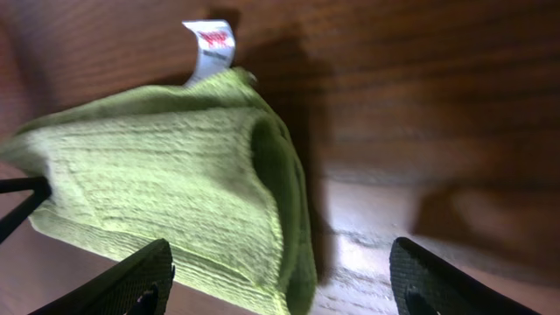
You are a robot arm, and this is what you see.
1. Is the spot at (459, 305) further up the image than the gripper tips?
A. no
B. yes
A
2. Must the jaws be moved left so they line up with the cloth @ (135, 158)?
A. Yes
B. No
A
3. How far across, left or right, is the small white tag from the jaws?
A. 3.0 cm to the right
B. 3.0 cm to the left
B
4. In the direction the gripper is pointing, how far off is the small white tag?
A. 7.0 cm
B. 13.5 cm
A
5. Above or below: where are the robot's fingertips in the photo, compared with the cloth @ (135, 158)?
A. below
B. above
A
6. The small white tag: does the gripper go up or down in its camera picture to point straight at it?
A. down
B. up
B
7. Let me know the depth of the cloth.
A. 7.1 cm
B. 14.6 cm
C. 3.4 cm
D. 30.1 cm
B
